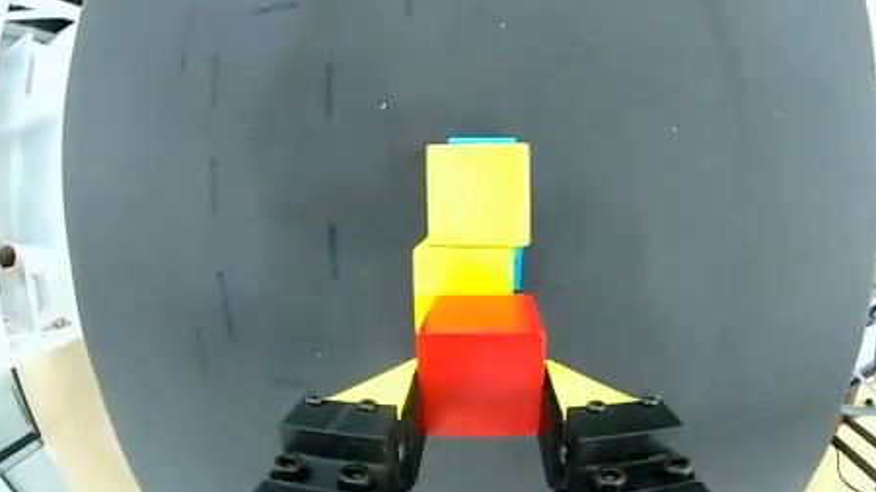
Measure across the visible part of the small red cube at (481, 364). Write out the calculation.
Real size ≈ 3.1 cm
Opposite edges: (419, 364), (546, 364)
Size in the image = 546 − 419 = 127 px
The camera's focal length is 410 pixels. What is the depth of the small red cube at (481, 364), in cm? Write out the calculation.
Distance from the camera = focal length × real size / size in the image = 410 × 3.1 / 127 = 10.0 cm
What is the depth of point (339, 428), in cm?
6.8
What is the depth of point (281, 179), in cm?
21.3
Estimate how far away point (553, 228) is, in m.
0.21
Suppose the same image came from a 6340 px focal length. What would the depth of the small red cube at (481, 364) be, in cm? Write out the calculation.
Distance from the camera = focal length × real size / size in the image = 6340 × 3.1 / 127 = 154.8 cm
